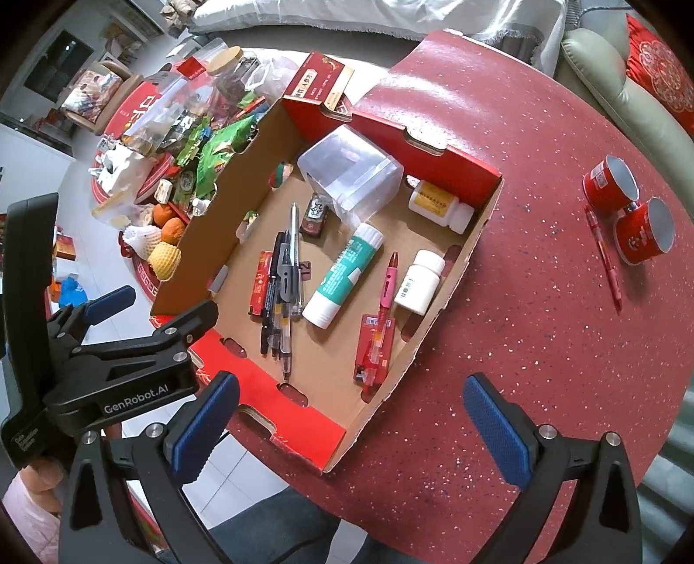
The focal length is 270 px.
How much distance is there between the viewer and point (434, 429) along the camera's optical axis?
9.72 inches

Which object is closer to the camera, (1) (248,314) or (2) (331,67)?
(1) (248,314)

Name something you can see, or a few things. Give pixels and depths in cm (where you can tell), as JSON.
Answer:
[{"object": "thin red pen", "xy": [606, 262]}, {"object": "pink pen", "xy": [386, 285], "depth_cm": 26.0}, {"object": "green glue stick", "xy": [344, 276], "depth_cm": 25.8}, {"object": "red bench", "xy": [522, 303], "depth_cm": 24.6}, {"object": "small white bottle", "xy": [419, 280], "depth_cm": 24.1}, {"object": "red card", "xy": [388, 342], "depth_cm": 25.9}]

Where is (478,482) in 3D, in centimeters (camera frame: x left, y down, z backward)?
(-15.4, 23.2, -22.2)

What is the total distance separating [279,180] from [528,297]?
1.072 feet

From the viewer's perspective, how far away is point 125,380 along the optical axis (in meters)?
0.081

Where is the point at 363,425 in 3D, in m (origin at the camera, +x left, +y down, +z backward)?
(-0.013, 0.110, -0.187)

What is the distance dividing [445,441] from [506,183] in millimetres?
303

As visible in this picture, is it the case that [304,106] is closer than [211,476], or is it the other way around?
[304,106]

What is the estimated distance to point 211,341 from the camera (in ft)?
0.921

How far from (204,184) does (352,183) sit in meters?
0.410

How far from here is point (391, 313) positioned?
0.271 meters

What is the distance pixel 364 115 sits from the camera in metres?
0.217

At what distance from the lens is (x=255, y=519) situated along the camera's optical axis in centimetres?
25.2

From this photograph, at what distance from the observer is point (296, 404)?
0.871ft

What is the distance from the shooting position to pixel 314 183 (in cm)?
23.9

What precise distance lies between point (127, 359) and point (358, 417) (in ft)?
0.719

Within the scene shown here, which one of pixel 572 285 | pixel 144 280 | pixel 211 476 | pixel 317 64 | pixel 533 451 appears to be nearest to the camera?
pixel 533 451
